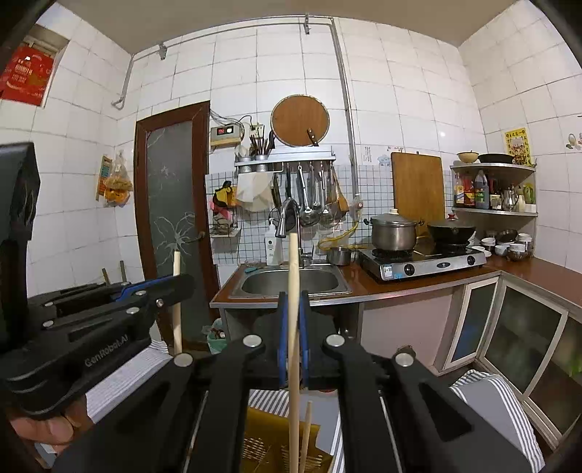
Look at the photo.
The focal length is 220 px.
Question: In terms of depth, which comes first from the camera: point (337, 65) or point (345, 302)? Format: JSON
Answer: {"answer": "point (345, 302)"}

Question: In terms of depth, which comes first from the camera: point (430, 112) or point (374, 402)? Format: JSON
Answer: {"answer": "point (374, 402)"}

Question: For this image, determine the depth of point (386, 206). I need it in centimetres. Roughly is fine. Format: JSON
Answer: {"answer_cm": 133}

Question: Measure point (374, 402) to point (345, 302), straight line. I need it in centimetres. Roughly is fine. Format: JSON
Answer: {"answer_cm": 82}

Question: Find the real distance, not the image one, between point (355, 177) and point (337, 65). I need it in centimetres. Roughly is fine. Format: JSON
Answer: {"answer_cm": 84}

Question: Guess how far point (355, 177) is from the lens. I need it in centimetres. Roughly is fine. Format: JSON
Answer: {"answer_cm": 130}

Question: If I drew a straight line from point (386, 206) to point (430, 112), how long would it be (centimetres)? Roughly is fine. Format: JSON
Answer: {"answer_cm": 85}

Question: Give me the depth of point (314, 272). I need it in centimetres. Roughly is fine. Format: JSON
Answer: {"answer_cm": 116}

